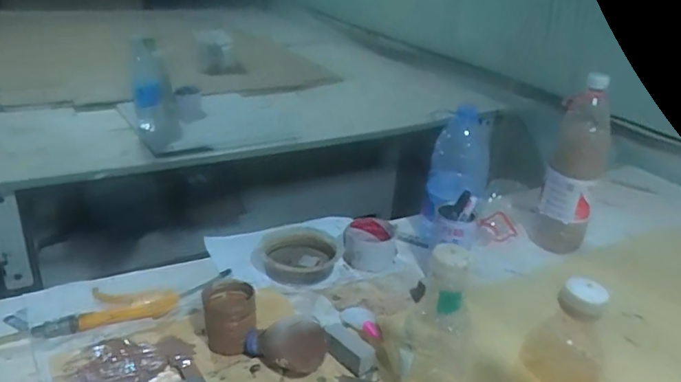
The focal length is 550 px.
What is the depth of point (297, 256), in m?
0.809
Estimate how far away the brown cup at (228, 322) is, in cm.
68.3
